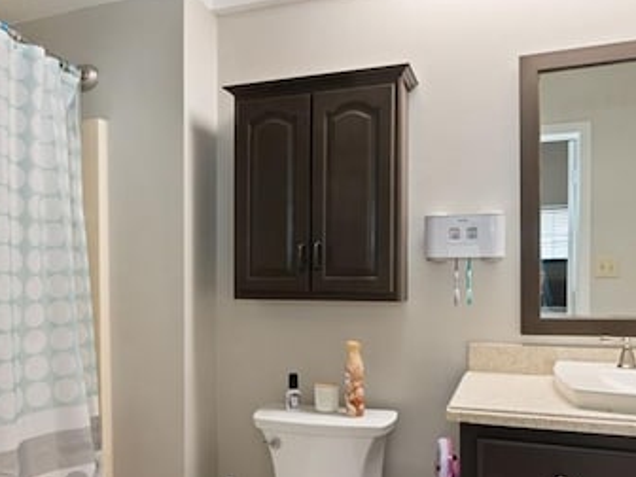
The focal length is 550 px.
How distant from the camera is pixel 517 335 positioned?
5.94 ft

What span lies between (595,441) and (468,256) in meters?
0.76

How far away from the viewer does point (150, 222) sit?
2.03m

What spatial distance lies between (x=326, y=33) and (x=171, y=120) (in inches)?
25.9

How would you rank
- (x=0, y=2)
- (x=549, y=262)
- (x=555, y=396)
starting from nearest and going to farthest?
1. (x=555, y=396)
2. (x=549, y=262)
3. (x=0, y=2)

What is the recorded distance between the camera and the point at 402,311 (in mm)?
1948

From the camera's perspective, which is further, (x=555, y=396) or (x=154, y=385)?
(x=154, y=385)

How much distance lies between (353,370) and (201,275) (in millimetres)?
679

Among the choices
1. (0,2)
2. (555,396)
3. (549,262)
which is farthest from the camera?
(0,2)

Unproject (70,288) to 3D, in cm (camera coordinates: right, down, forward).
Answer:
(-82, 17, 181)

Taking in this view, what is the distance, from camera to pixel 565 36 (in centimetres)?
187

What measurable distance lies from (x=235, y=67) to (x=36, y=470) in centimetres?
161

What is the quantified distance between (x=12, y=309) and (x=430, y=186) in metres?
1.39

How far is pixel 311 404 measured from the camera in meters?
1.99

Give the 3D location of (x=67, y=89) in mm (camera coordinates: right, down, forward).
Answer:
(-859, -499, 1953)

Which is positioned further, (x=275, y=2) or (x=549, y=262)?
(x=275, y=2)

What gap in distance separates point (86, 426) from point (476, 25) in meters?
1.87

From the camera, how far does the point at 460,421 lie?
129 centimetres

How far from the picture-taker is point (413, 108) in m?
2.00

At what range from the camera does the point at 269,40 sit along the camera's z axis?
7.26 feet

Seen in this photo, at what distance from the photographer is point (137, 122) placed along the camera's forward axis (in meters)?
2.07

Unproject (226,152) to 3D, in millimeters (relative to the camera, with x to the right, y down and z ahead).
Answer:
(-359, -326, 2208)

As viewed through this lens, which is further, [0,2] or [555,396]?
[0,2]
